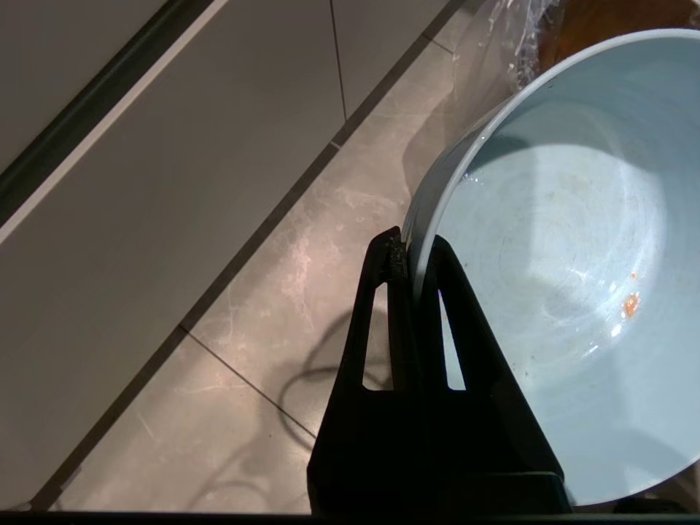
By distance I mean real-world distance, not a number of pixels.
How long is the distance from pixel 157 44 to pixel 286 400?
48.5 centimetres

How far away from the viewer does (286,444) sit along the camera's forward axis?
25.39 inches

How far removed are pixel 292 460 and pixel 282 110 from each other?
0.450 meters

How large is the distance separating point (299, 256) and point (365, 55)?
0.951 feet

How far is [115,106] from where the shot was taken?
29.8cm

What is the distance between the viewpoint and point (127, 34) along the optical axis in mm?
268

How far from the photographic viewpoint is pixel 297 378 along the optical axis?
66.5cm

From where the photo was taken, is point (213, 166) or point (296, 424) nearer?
point (213, 166)

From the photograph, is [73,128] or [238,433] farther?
[238,433]

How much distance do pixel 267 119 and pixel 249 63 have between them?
81mm

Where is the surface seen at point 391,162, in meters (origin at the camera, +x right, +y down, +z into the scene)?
(0.063, -0.154, 0.733)

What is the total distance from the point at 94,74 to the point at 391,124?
53.7 cm

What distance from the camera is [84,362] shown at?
445mm

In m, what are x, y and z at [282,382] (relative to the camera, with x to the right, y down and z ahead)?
(-0.094, 0.167, 0.664)

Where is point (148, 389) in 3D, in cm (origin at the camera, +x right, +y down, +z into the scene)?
(-27.8, 17.6, 66.2)

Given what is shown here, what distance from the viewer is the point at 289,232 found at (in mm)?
711

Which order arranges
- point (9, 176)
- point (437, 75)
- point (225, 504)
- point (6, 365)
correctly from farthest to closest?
1. point (437, 75)
2. point (225, 504)
3. point (6, 365)
4. point (9, 176)

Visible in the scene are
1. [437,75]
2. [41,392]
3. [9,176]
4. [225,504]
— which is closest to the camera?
[9,176]

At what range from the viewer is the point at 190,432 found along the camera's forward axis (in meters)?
0.649

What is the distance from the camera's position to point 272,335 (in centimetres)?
67.9

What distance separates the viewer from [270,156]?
1.666 feet

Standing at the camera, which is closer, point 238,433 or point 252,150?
point 252,150

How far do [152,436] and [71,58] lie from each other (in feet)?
1.767
